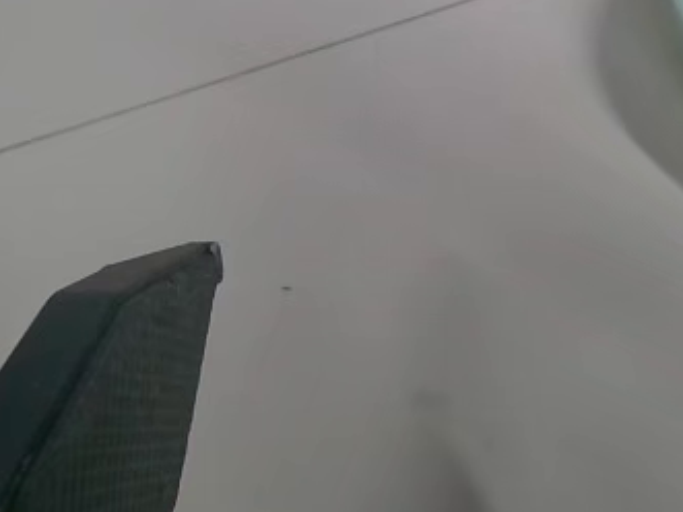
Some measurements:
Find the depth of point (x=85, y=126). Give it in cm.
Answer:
Roughly 23.6 cm.
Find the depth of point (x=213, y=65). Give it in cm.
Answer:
Roughly 24.7 cm.
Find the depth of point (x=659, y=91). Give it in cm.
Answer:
Roughly 22.3 cm.
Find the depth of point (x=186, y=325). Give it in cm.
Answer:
Roughly 9.3 cm.
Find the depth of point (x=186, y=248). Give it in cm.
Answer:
Roughly 10.0 cm.
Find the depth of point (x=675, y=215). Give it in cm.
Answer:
Roughly 19.2 cm.
